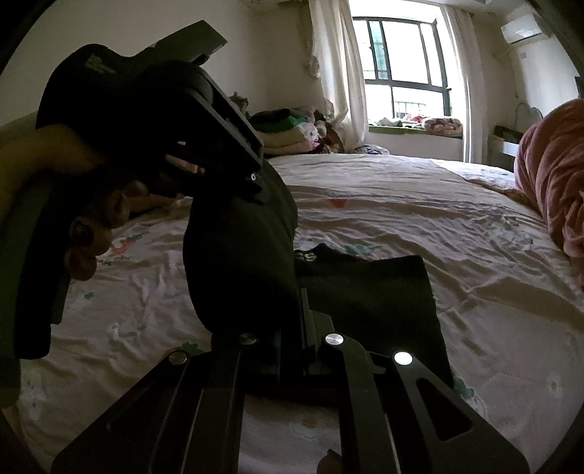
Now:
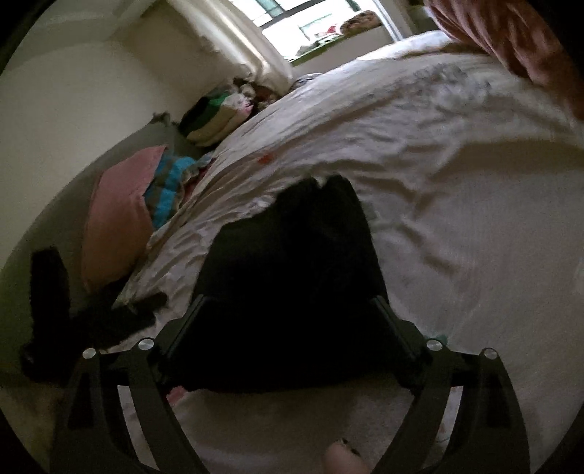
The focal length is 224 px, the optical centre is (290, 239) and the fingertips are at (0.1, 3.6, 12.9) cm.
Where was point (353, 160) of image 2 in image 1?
[424, 249]
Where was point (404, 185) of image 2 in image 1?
[459, 287]
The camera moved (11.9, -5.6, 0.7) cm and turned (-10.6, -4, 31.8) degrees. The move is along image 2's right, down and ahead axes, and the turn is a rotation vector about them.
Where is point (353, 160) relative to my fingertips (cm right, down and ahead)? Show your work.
In image 1: (424, 249)
Lens distortion: too large to triangulate
Estimated depth ~ 29.4 cm
Right of the camera ~ 8.9 cm
Down from the camera ~ -11.1 cm
From the fingertips = (right, down, depth) - fingertips = (8.9, -11.1, 29.4) - (0.1, 3.6, 12.9) = (8.8, -14.7, 16.5) cm
If I closed now, would that point be between the fingertips? no
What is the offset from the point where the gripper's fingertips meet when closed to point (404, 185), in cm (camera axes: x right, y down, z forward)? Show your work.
In image 1: (459, 287)
Lens distortion: too large to triangulate
Estimated depth ~ 21.6 cm
Right of the camera ~ 12.4 cm
Down from the camera ~ -5.9 cm
From the fingertips = (right, down, depth) - fingertips = (12.4, -5.9, 21.6) - (0.1, 3.6, 12.9) = (12.3, -9.5, 8.7) cm
If I closed now, would that point be between the fingertips? no
